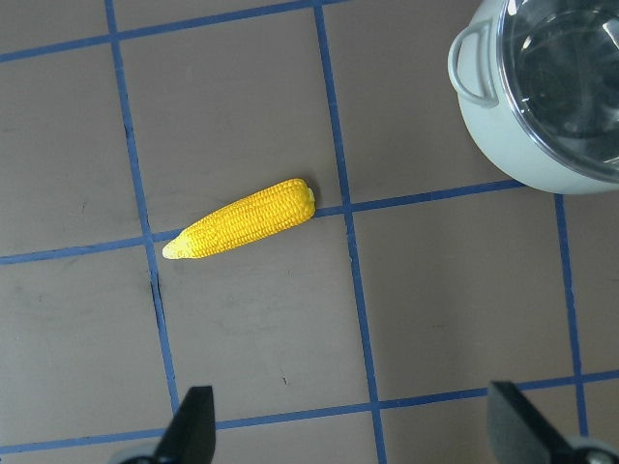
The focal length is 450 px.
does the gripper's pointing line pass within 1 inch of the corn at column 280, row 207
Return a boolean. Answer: false
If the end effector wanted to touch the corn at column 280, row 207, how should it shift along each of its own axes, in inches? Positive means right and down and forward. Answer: -1.8, -2.0, 12.9
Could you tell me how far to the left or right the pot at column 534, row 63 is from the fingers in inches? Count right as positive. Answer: 8.3
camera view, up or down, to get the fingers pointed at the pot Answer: up
